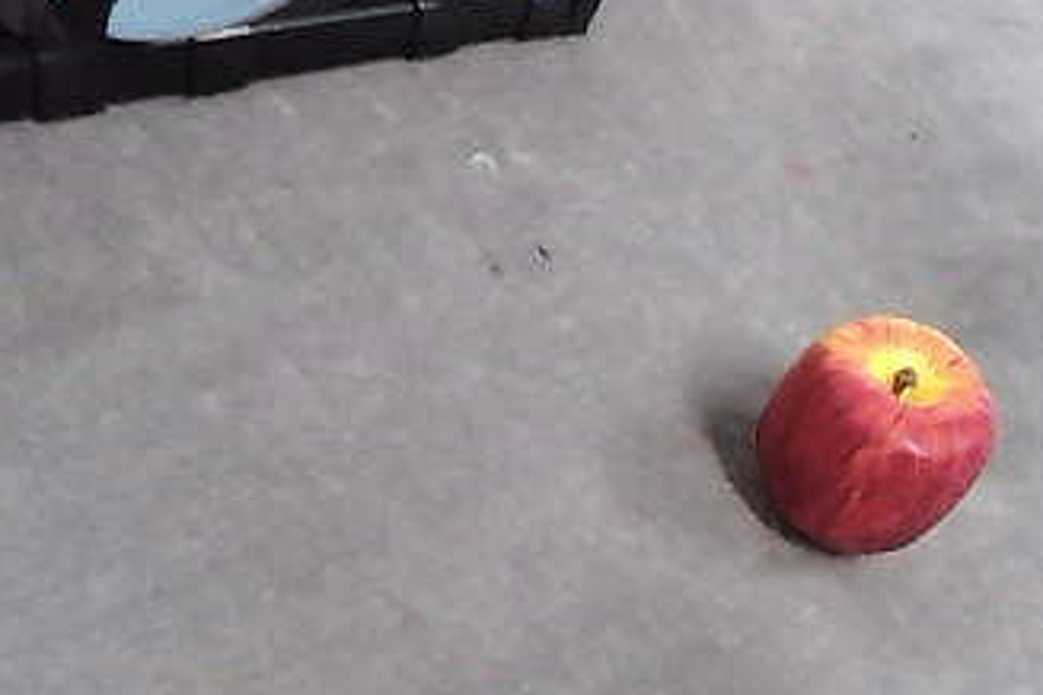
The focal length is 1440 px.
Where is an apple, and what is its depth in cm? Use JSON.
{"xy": [875, 428], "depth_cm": 43.3}
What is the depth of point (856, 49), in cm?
70.2
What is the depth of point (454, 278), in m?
0.490
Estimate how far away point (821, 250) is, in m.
0.589
